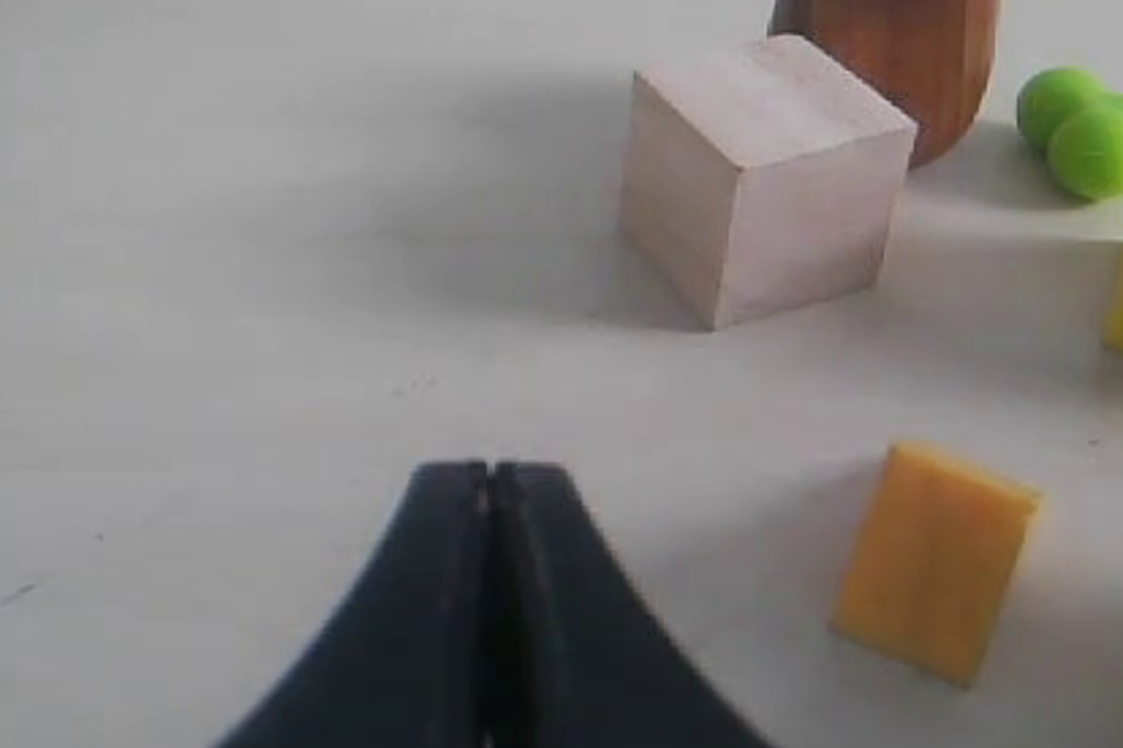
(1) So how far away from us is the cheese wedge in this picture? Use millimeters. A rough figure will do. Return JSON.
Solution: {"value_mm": 300}
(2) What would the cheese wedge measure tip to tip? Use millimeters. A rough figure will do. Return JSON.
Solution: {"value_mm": 48}
